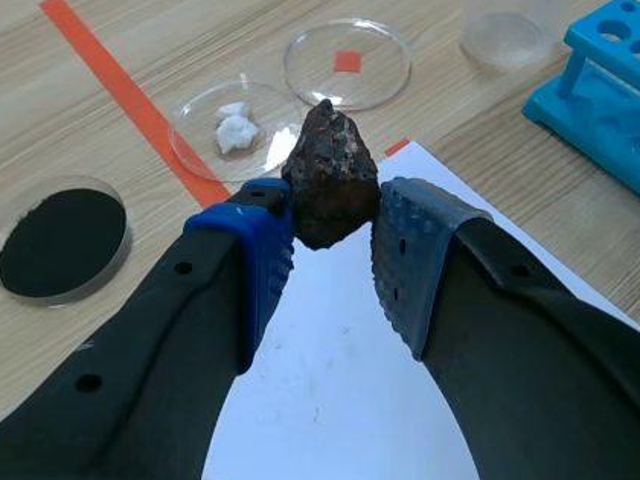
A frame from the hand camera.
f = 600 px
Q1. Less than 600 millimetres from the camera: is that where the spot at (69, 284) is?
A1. Yes.

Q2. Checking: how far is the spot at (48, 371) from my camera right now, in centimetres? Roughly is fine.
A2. 32 centimetres.

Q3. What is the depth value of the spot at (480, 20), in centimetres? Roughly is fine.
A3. It's 40 centimetres away.

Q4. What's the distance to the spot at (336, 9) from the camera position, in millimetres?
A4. The camera is 465 millimetres from the spot at (336, 9).

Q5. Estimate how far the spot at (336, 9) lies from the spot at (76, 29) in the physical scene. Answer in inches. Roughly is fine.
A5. About 8 inches.

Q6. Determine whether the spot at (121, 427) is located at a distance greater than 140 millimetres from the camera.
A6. No.

